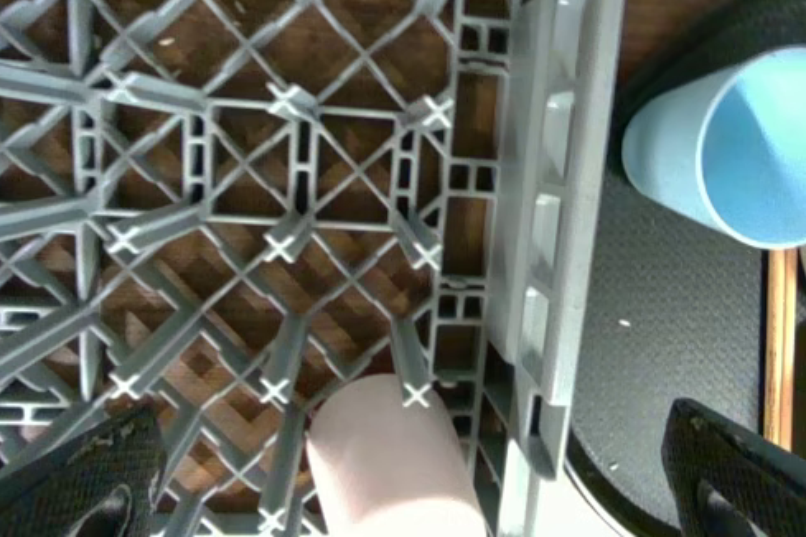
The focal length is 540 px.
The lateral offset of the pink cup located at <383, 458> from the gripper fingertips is 1.4 centimetres to the left.
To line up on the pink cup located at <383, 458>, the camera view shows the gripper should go down.
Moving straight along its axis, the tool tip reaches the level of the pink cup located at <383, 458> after 8.6 centimetres.
